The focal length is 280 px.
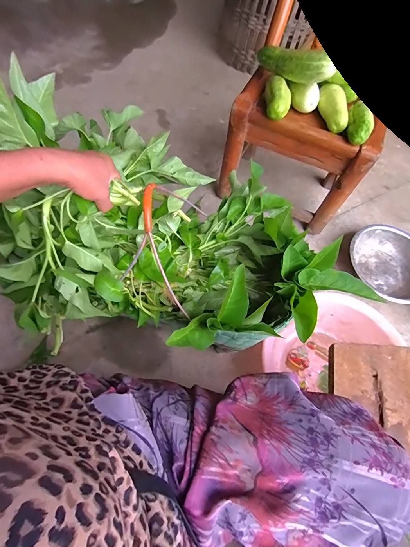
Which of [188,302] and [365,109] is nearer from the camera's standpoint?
[188,302]

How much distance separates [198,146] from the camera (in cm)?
112.8

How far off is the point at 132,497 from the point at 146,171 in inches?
23.58

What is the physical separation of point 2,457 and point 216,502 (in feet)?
0.82

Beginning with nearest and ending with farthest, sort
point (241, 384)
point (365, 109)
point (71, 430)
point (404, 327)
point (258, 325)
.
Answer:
point (71, 430)
point (241, 384)
point (258, 325)
point (365, 109)
point (404, 327)

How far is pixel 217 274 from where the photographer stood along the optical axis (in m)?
0.59

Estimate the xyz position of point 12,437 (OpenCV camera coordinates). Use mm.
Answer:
(-113, 96, 157)

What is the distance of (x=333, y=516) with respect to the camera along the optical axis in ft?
0.94

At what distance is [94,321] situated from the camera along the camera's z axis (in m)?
0.77

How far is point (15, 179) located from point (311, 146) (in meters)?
0.69

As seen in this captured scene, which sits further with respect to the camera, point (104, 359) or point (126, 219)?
point (104, 359)

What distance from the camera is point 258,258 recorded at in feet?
2.00

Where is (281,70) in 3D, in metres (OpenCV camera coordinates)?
(0.190, -0.501, 0.709)

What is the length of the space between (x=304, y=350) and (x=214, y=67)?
1489 millimetres

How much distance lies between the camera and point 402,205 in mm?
1089

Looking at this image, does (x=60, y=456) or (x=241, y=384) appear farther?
(x=241, y=384)

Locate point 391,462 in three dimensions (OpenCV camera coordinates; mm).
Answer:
(206, 209, 305)

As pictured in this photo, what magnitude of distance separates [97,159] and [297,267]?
404mm

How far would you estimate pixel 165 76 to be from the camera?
1378 millimetres

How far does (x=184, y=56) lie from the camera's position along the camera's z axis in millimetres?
1509

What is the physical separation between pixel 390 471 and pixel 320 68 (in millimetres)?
766

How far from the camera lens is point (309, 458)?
30.4 centimetres

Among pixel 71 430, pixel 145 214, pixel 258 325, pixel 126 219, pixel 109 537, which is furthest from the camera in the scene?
pixel 126 219
